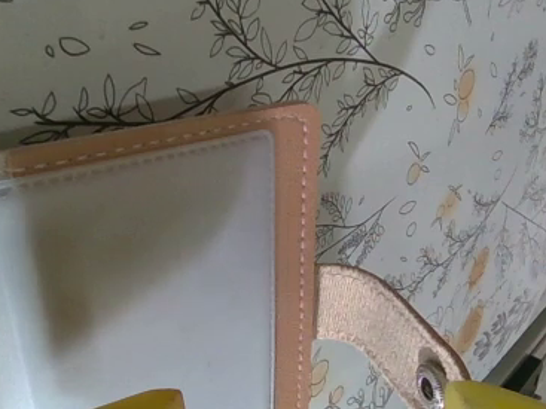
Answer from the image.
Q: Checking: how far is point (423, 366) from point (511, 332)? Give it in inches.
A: 11.3 inches.
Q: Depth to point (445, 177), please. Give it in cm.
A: 22.1 centimetres.
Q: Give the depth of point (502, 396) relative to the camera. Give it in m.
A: 0.082 metres.
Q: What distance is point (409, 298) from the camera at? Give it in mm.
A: 227 millimetres.
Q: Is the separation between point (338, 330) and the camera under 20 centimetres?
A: Yes.
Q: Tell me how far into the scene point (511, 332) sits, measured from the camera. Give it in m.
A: 0.370 metres.
